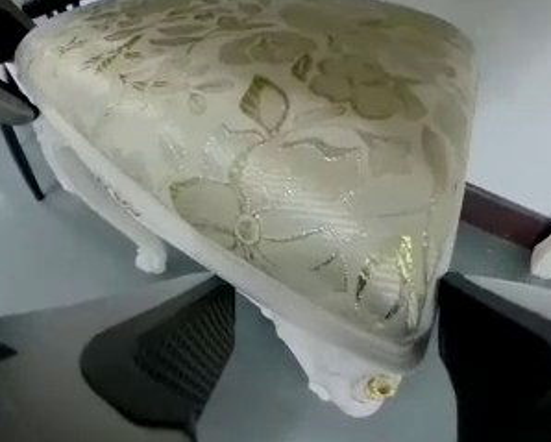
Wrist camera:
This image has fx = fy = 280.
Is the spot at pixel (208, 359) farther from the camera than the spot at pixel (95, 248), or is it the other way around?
The spot at pixel (95, 248)
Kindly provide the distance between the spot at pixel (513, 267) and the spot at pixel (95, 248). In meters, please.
0.827 m
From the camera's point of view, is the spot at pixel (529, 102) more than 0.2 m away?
Yes
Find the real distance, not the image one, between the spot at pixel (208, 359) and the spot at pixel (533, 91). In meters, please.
0.488 m
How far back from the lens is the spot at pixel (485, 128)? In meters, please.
0.369 m
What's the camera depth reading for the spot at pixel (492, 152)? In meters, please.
0.391 m
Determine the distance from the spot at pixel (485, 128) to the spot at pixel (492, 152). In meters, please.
0.053 m
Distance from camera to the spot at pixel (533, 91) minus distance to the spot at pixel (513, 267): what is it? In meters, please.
-0.189 m
